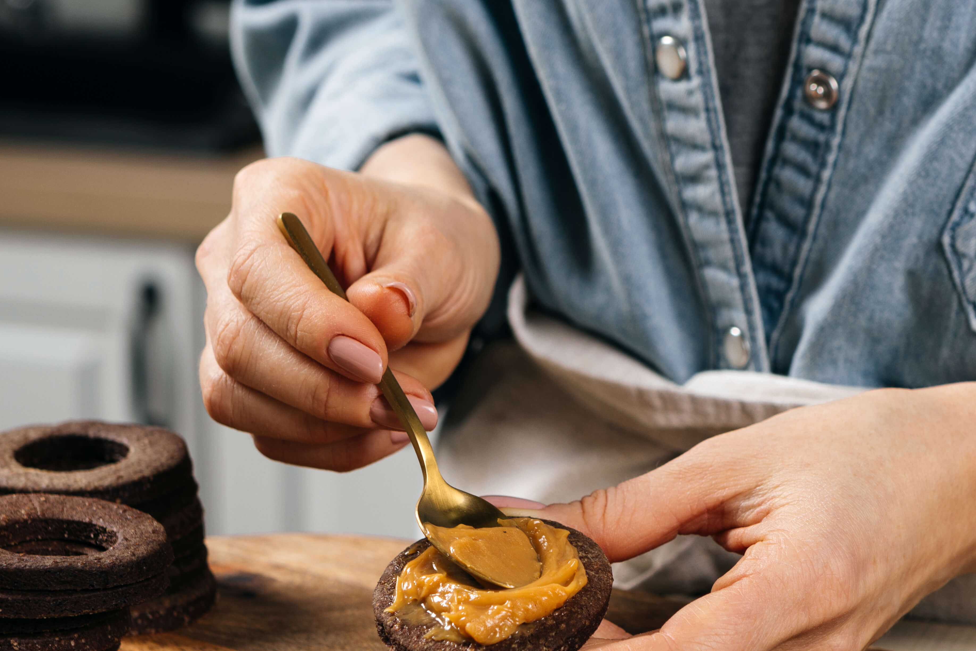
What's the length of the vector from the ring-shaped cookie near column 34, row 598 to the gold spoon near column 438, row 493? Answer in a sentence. The Euclidean distance from the ring-shaped cookie near column 34, row 598 to the gold spoon near column 438, row 493 measures 123 mm.
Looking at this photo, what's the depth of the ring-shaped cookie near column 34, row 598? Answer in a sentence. The distance from the camera to the ring-shaped cookie near column 34, row 598 is 623 mm.
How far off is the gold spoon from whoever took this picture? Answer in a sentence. The depth of the gold spoon is 660 mm.
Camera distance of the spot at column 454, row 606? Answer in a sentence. Judging by eye, the spot at column 454, row 606 is 620 mm from the camera.
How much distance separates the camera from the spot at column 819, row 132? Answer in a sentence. Judging by eye, the spot at column 819, row 132 is 714 mm from the camera.
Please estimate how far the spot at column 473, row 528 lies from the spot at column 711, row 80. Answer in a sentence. The straight-line distance between the spot at column 473, row 528 and the spot at column 711, row 80 is 175 mm.
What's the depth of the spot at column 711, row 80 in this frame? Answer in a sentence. The spot at column 711, row 80 lies at roughly 712 mm from the camera.
